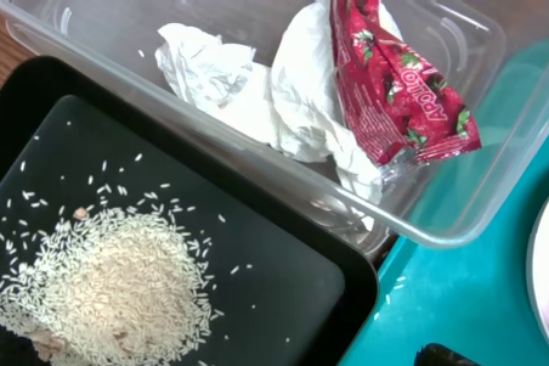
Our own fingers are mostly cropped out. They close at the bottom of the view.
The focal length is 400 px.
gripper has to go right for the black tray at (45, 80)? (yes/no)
No
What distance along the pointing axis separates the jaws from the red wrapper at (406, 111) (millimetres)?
143
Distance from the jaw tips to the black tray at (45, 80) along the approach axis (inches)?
8.5
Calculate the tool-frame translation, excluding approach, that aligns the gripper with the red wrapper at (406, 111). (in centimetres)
right 9.5, up 3.2
